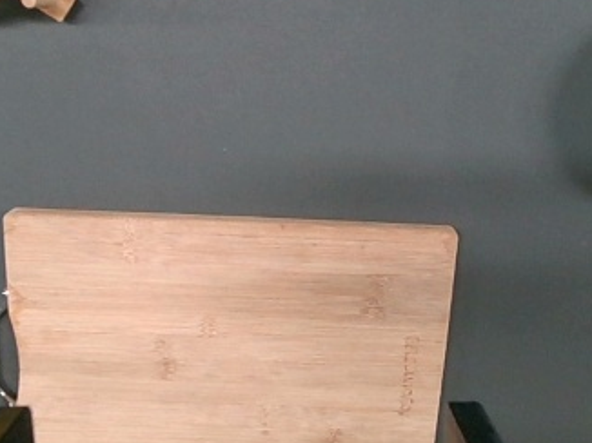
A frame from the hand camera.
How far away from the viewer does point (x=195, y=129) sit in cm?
50.2cm.
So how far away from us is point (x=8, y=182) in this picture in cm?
51.1cm.
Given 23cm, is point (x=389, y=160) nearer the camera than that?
Nope.
